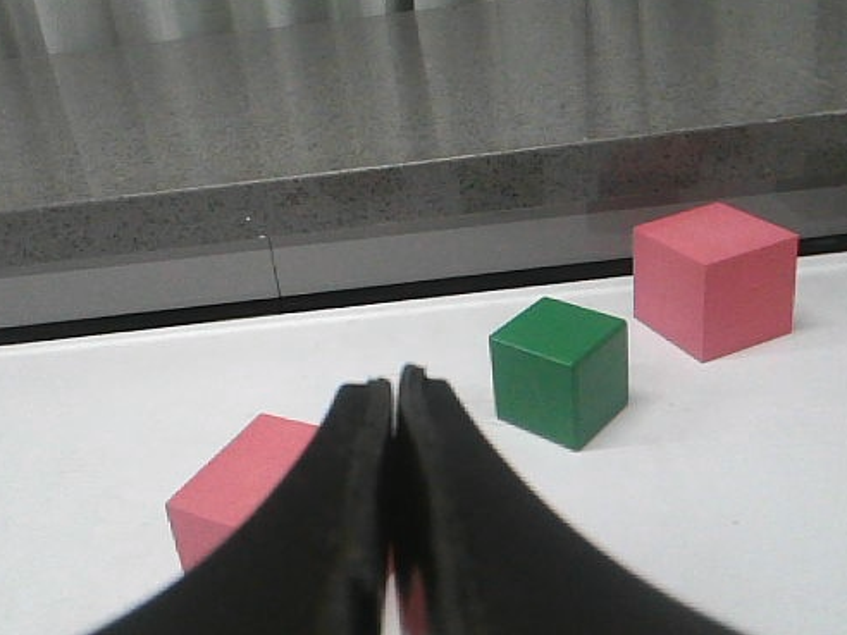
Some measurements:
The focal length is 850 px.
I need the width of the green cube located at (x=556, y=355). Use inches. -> 2.6
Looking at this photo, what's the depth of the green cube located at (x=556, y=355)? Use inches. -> 15.4
